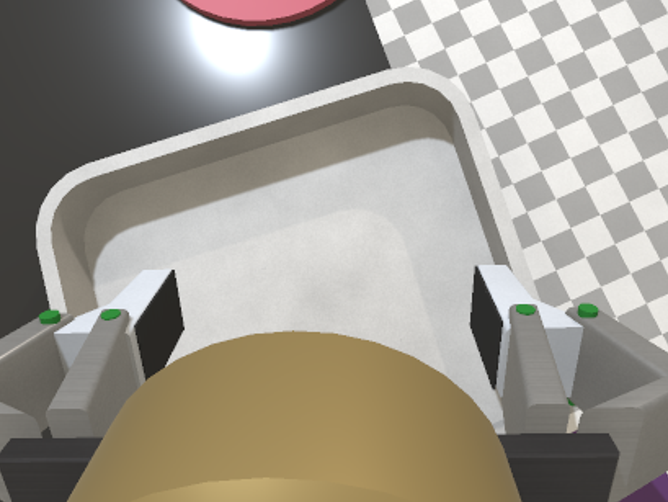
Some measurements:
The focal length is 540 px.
[INFO] depth of the spot at pixel column 459, row 143 (centimeters): 18.5
[INFO] lens-to-tray at column 302, row 224 distance (centimeters): 19.6
[INFO] the spot at pixel column 317, row 210 range from camera (centimeters): 19.7
[INFO] distance between the spot at pixel column 216, row 126 and the tray at column 302, row 224 (centimeters): 4.5
[INFO] range the spot at pixel column 636, row 291 to the spot at pixel column 453, row 201 (centimeters): 7.1
[INFO] sensor-to-spot at pixel column 590, row 134 distance (centimeters): 19.5
